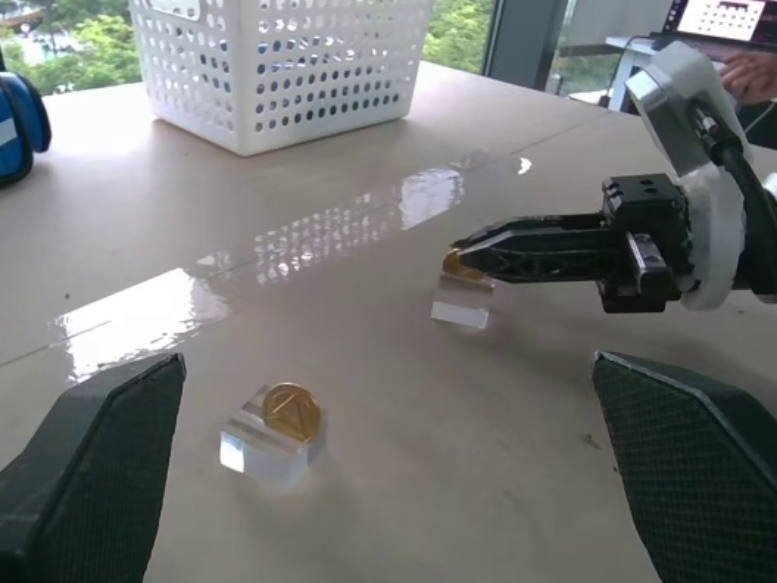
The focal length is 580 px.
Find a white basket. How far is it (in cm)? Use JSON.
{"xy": [278, 58], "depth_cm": 45.4}
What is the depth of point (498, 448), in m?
0.23
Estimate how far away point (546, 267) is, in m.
0.27
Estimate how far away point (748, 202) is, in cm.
22.1
